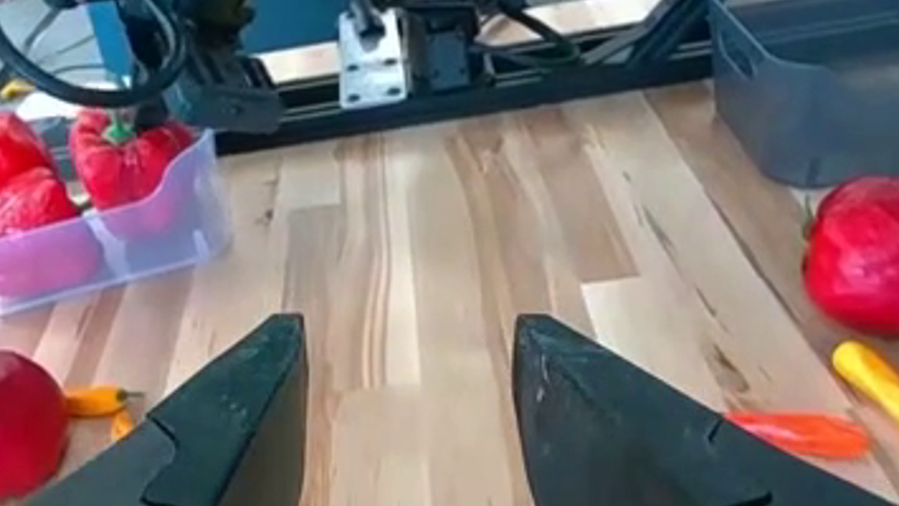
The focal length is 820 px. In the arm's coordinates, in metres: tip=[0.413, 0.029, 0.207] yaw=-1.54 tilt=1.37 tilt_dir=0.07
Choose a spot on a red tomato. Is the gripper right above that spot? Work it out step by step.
Red tomato: at (887, 261)
Where the gripper would land: below the image
Error right in the image ≈ 0.188 m
Error up in the image ≈ 0.200 m
Image right, in the arm's axes = (cos(yaw), sin(yaw)) = (cos(-1.54), sin(-1.54)) = (0.031, -1.000)
Image up, in the arm's axes = (-sin(yaw), cos(yaw)) = (1.000, 0.031)
Move = error right × image right + error up × image up = 0.188 × (0.031, -1.000) + 0.200 × (1.000, 0.031) = (0.206, -0.182) m
New position = tip + move = (0.413, 0.029) + (0.206, -0.182) = (0.619, -0.153) m
Length of the move = √(0.206² + (-0.182)²) = 0.275 m
Lined up (within 0.02 m)? 0.275 ≥ 0.02, so no
